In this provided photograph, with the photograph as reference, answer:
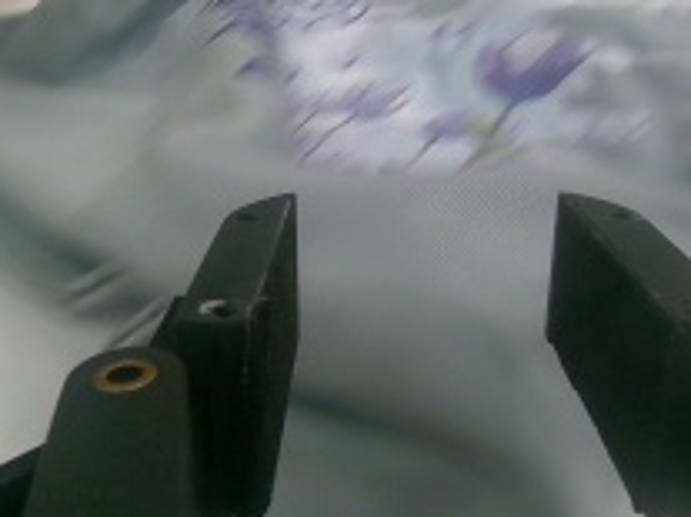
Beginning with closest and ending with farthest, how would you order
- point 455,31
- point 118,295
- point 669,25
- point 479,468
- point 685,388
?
point 685,388 → point 479,468 → point 118,295 → point 669,25 → point 455,31

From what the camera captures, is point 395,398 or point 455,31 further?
point 455,31

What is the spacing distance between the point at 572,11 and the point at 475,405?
178mm

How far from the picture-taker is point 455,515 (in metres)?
0.12

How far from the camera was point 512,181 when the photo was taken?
18.3cm

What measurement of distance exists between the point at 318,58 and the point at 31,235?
0.13 meters

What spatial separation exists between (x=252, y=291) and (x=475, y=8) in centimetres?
23.1

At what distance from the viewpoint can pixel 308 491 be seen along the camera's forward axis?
127mm

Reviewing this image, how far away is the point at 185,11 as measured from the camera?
28.2 cm

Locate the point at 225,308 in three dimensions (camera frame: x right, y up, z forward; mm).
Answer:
(-12, -5, 76)

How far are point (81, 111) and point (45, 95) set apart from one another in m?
0.02

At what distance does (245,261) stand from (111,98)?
19.7cm

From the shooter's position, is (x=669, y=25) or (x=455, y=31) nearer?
(x=669, y=25)

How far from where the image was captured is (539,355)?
0.14 metres

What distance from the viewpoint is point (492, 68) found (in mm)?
240

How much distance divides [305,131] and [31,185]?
86mm

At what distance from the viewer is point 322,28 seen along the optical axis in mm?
298

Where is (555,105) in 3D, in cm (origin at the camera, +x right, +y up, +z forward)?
(6.5, 4.7, 21.9)

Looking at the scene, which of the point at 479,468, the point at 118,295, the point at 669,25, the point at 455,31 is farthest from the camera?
the point at 455,31

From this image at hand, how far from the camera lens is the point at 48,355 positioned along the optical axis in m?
0.18

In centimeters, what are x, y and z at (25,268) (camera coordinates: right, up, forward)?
(-9.0, -0.3, 20.6)

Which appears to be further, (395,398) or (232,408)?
(395,398)

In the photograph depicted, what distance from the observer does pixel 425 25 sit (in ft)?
0.93
